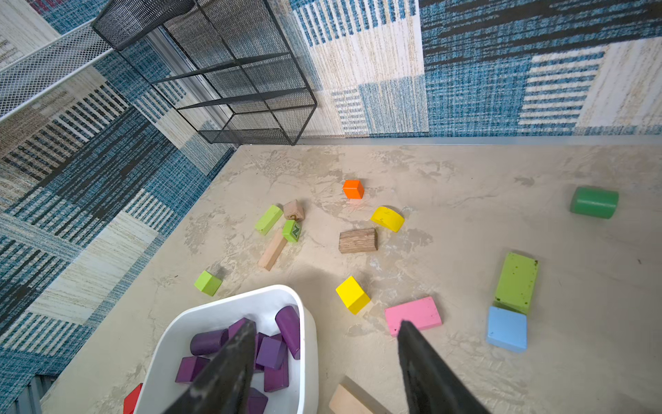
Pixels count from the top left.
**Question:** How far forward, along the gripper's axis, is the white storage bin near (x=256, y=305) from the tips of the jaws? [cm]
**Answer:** 19.2 cm.

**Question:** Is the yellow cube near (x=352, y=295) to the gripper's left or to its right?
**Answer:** Right.

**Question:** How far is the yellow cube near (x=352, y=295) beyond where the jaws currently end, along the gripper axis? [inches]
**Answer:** 6.5 in.

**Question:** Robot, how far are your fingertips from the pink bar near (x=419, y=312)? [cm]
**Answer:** 22.7 cm.

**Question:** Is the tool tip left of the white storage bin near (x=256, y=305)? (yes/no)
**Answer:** No.

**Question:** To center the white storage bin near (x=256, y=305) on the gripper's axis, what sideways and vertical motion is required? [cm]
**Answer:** Left: 11.1 cm, down: 19.9 cm.

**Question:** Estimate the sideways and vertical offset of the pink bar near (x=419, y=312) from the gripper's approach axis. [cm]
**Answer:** Right: 11.0 cm, down: 14.6 cm.

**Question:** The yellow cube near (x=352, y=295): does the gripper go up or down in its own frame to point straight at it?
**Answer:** Down.

